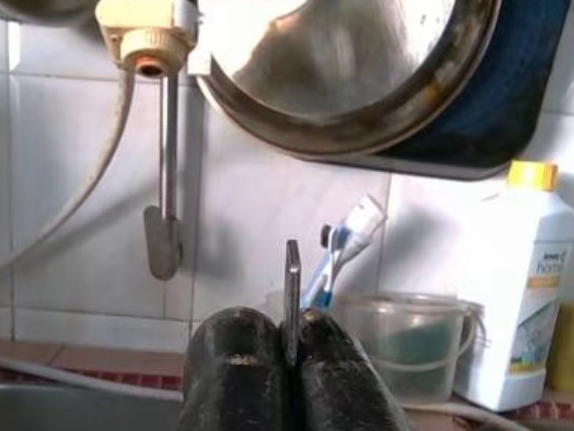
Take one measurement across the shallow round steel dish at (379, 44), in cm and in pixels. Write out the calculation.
Real size ≈ 23.2 cm
Edges: (204, 48), (485, 42)
Size in pixels = √((485 - 204)² + (48 - 42)²) = 281 px
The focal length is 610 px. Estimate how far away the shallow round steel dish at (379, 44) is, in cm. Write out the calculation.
Depth = focal length · real size / size in pixels = 610 · 23.2 / 281 = 50.4 cm
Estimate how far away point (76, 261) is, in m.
0.614
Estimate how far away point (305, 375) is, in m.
0.079
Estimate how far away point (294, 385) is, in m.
0.082
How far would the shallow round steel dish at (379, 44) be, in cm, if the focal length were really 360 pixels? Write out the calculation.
Depth = focal length · real size / size in pixels = 360 · 23.2 / 281 = 29.7 cm
